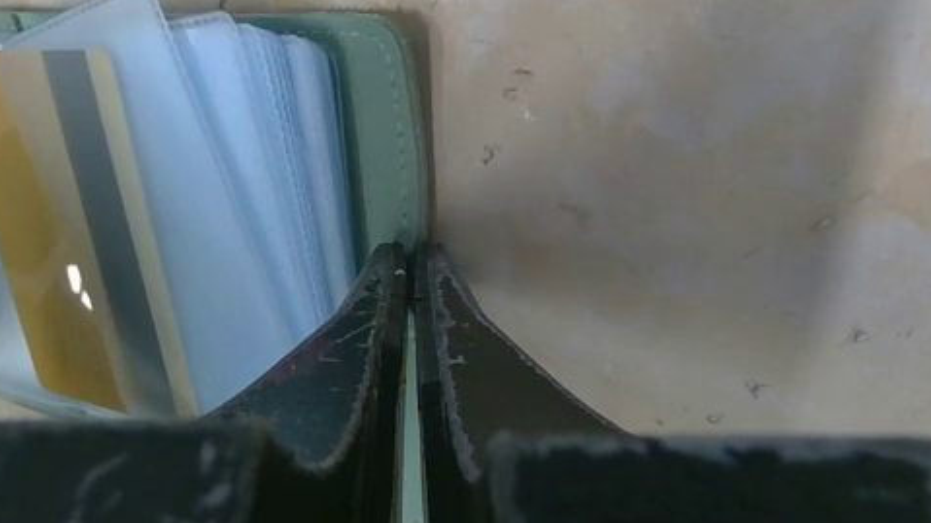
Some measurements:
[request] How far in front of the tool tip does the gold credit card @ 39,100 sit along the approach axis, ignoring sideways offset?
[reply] about 0.039 m
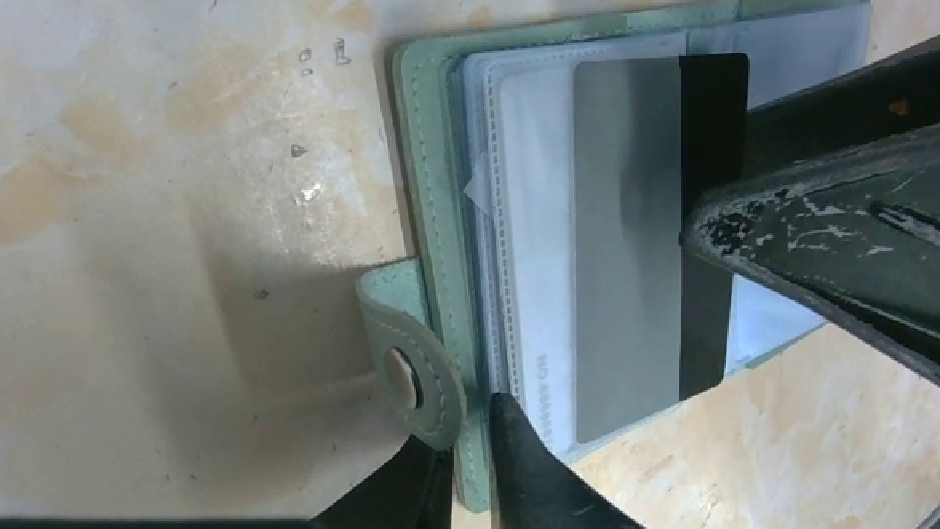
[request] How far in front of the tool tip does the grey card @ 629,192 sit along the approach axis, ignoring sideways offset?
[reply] about 0.040 m
